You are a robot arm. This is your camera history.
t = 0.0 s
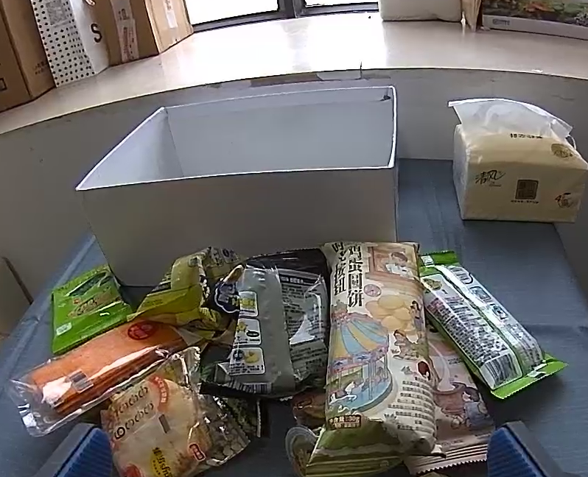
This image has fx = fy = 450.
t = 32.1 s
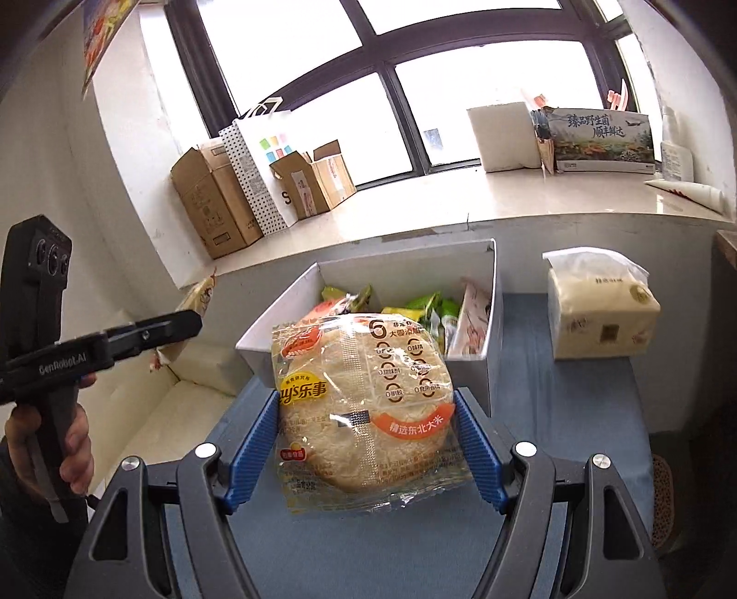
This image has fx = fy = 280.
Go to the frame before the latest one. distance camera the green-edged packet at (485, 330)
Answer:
12 inches
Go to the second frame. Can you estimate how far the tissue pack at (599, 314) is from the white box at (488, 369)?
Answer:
6 inches
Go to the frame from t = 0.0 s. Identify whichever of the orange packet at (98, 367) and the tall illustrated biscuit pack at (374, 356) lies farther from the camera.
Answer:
the orange packet
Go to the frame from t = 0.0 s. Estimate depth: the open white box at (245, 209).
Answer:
14 inches
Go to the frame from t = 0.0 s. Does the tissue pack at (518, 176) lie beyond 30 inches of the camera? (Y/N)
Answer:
N
